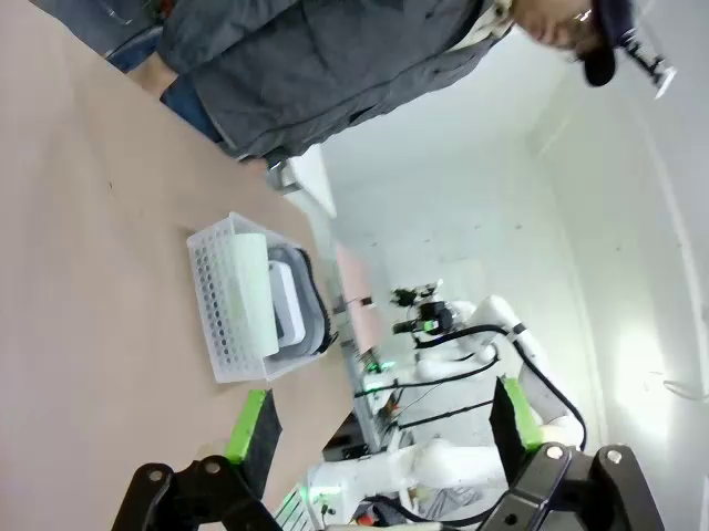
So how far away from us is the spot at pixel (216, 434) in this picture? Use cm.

Somewhere near 42.9 cm.

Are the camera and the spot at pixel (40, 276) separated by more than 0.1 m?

Yes.

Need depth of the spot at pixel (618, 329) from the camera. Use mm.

Roughly 2446 mm.

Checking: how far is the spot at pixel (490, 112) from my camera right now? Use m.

2.870 m.

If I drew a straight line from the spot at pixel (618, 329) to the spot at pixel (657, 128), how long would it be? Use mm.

It's about 1501 mm.

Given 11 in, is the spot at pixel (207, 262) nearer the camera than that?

No.

